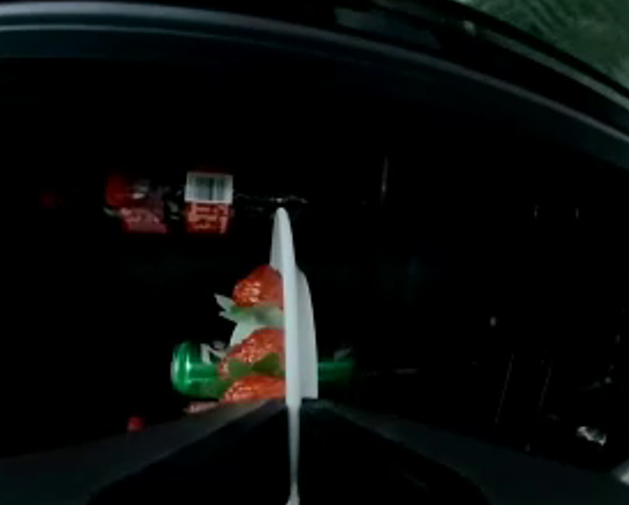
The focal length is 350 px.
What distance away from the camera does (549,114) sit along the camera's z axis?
12.6cm

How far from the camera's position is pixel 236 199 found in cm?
23.3

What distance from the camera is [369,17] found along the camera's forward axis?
0.323ft

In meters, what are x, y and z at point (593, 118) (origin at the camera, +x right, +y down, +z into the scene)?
(0.132, -0.061, 0.133)

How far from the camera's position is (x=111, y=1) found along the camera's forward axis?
0.249ft

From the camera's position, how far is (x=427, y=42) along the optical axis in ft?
0.348

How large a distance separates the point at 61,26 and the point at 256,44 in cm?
5.8

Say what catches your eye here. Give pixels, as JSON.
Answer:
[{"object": "berries", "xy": [254, 340]}]

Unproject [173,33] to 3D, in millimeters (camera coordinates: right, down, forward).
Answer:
(-39, -62, 84)

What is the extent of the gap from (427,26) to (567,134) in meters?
0.086

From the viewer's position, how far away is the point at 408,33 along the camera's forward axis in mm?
103

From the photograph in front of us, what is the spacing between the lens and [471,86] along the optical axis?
4.49 inches

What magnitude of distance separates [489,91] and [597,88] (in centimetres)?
7.4

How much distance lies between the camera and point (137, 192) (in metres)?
0.227
